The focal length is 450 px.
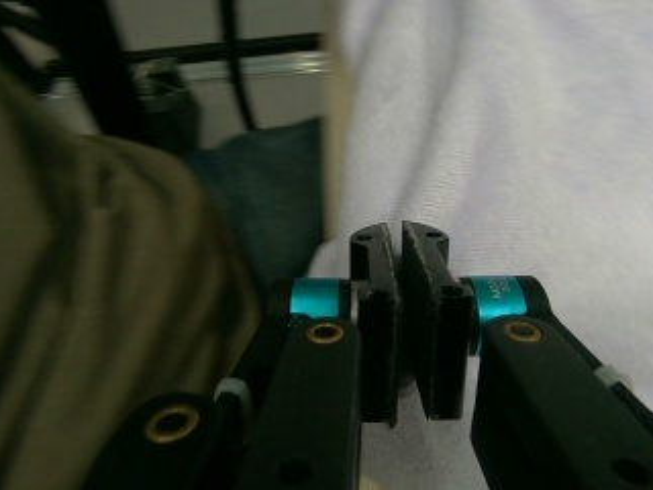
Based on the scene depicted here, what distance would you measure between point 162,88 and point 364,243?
1.16 m

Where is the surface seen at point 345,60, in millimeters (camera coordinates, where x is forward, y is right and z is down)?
(253, 11, -106)

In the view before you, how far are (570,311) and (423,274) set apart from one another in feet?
0.30

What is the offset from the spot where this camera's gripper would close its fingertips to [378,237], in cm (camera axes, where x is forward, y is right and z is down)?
(0.9, 0.0, -0.8)

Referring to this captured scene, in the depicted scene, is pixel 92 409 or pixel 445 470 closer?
pixel 445 470

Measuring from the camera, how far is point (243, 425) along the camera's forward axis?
0.06 meters

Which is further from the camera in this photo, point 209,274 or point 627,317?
point 209,274

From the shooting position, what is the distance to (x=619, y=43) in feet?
0.69

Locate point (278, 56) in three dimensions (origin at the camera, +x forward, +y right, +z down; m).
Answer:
(1.369, -0.146, -0.581)

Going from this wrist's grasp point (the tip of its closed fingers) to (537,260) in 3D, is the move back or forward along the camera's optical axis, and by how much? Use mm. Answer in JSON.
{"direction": "forward", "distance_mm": 49}

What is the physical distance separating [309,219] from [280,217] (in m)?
0.02

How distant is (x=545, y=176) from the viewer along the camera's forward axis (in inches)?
6.85

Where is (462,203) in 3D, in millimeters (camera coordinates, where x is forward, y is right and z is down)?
(171, 53, -16)

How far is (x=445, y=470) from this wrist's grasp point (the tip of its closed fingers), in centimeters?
5.7

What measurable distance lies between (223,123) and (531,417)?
4.289 feet

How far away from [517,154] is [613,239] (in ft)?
0.16

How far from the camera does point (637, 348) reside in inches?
5.63

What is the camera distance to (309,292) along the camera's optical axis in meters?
0.09

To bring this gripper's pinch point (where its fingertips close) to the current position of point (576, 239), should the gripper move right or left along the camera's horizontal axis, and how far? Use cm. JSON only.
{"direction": "right", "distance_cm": 8.0}

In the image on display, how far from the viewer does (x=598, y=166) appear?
17.5cm

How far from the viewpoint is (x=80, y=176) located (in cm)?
24.9

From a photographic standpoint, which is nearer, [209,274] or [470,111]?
[470,111]

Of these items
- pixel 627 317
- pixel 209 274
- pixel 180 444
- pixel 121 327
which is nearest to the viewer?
pixel 180 444

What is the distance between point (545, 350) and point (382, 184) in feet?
0.40

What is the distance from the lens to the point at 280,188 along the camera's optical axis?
1.087ft

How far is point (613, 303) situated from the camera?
0.15 m

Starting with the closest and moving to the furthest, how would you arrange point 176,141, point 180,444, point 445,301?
point 180,444 → point 445,301 → point 176,141
